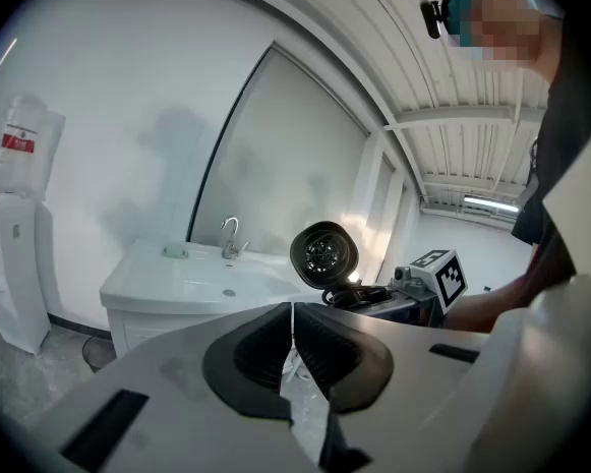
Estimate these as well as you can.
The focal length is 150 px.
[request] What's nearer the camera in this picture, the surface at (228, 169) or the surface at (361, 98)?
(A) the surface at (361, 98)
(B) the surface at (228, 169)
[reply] B
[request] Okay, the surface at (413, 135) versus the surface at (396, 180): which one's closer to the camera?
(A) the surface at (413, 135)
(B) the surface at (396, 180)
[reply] A
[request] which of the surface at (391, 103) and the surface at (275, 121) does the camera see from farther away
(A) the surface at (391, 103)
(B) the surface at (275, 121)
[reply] A
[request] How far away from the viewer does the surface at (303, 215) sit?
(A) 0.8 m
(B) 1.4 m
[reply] B
